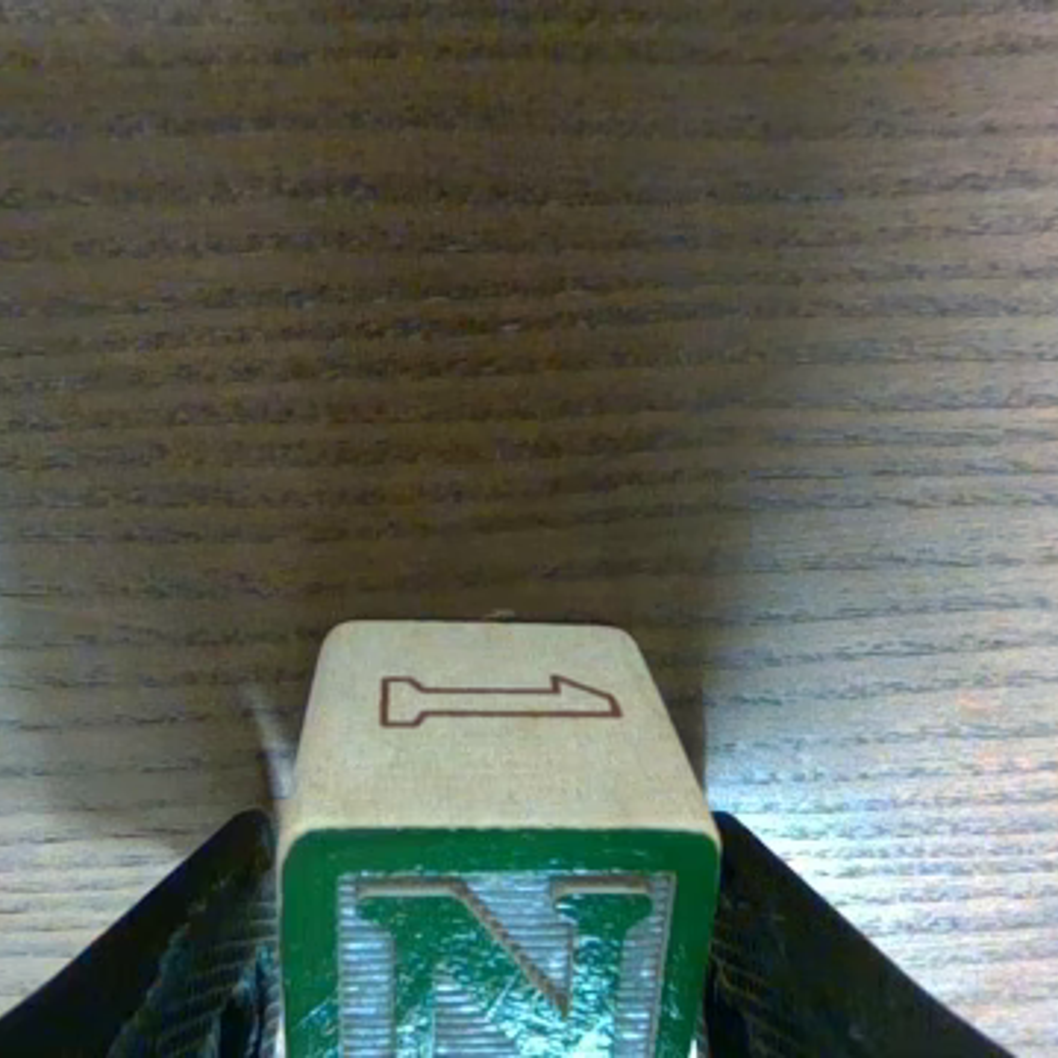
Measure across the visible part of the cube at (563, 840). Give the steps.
Real size ~ 3.0 cm
Endpoints: (280, 840), (718, 840)
Size in pixels = 718 - 280 = 438 px
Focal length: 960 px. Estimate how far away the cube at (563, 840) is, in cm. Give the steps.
Distance = focal length * real size / size in pixels = 960 * 3.0 / 438 = 6.6 cm
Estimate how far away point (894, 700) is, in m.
0.096
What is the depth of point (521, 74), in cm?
7.4
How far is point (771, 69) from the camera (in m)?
0.075
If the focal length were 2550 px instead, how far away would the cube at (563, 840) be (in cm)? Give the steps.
Distance = focal length * real size / size in pixels = 2550 * 3.0 / 438 = 17.5 cm
